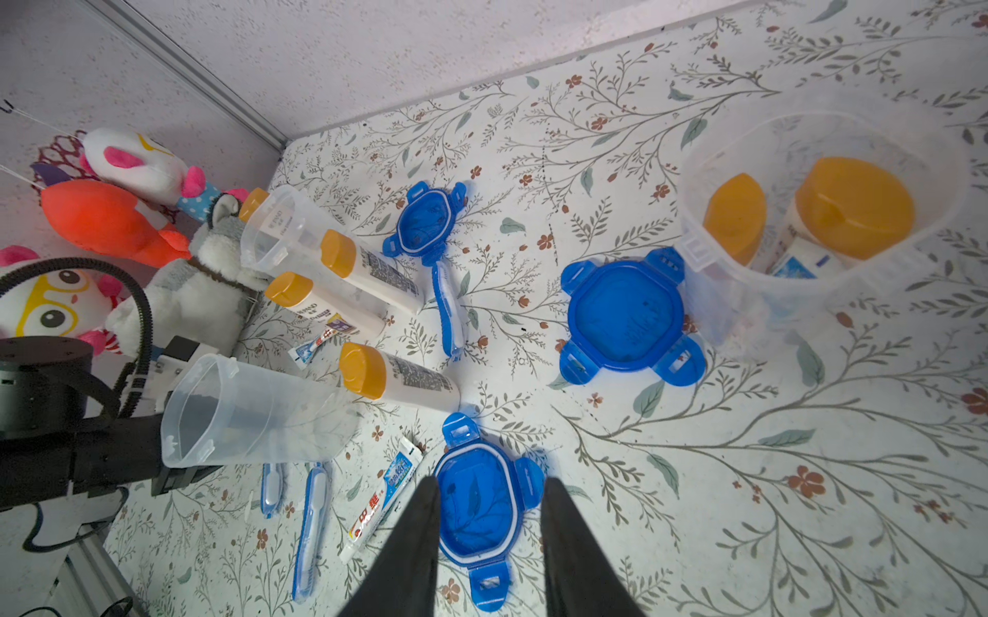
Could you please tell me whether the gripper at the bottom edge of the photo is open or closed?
It is open.

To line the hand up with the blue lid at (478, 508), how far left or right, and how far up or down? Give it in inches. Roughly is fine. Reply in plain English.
0 inches to the left and 7 inches down to line up with the blue lid at (478, 508).

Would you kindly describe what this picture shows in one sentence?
A gripper looks over a floral-patterned surface holding clear plastic containers, blue lids with side flaps, white bottles with orange caps and small tubes, with plush toys and another robot gripper at the left.

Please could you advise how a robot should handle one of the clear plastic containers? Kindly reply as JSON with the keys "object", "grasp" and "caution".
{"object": "clear plastic container", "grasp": "hold it gently by the rim or sides", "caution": "avoid squeezing hard, as the thin plastic may flex or crack"}

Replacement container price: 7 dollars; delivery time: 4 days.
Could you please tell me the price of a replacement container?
A replacement container costs 7 dollars.

